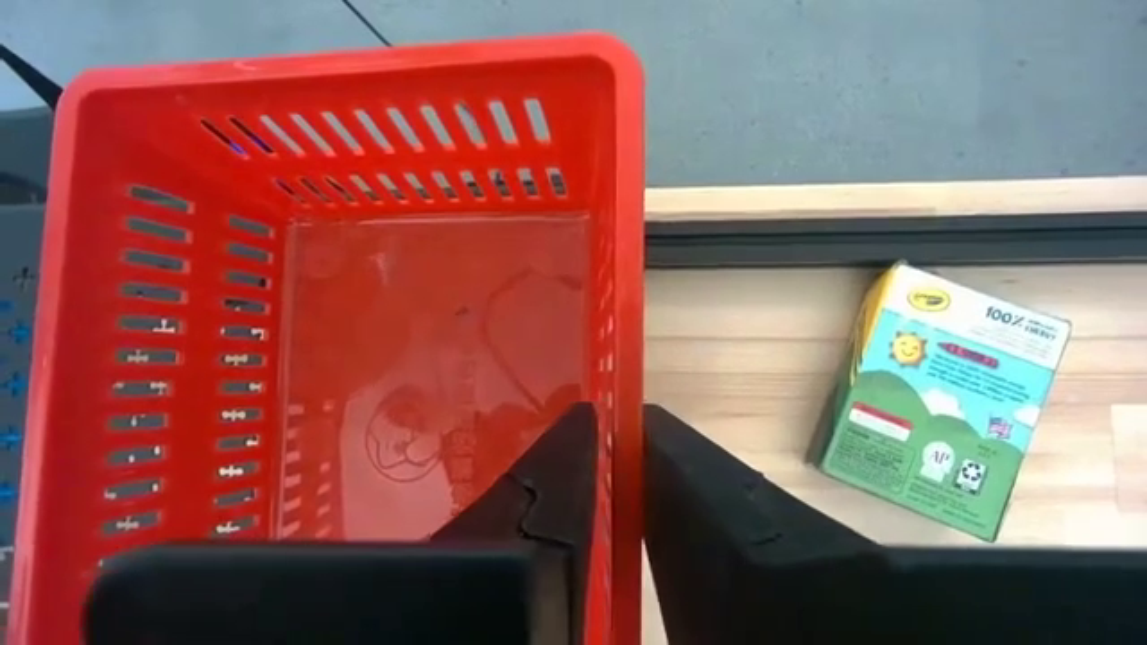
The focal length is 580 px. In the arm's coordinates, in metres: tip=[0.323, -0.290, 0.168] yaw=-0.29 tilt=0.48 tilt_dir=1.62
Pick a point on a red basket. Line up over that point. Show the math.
Red basket: at (359, 269)
Spot straight below the gripper: (652, 399)
Offset right in the picture: about -0.078 m
Offset up in the picture: about 0.039 m
Picture right, in the arm's axes = (cos(yaw), sin(yaw)) = (cos(-0.29), sin(-0.29)) = (0.958, -0.286)
Picture up, in the arm's axes = (-sin(yaw), cos(yaw)) = (0.286, 0.958)
Move = offset right * picture right + offset up * picture up = -0.078 * (0.958, -0.286) + 0.039 * (0.286, 0.958) = (-0.064, 0.060) m
Target = tip + move = (0.323, -0.290) + (-0.064, 0.060) = (0.259, -0.230) m
Distance to move = sqrt((-0.064)^2 + 0.060^2) = 0.088 m
Lined up to begin with (within 0.02 m)? 0.088 >= 0.02, so no
